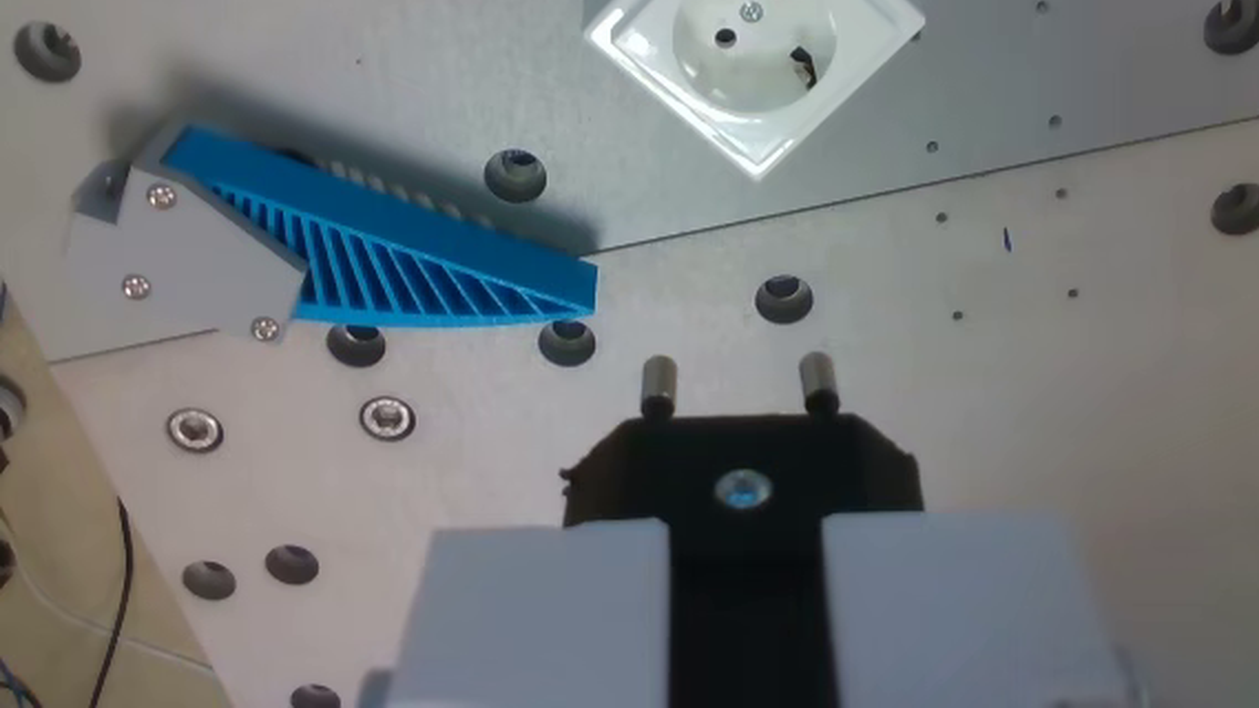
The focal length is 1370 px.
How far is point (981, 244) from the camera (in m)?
0.408
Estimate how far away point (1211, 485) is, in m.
0.453
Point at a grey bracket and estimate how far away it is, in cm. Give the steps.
Location: (160, 253)
Edge pixels: (93, 171), (246, 337)
Apparent span = sqrt((246 - 93)^2 + (337 - 171)^2) = 226 px
True span: about 5.9 cm
Depth = focal length * true span / apparent span = 1370 * 5.9 / 226 = 35.8 cm
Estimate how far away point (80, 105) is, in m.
0.387
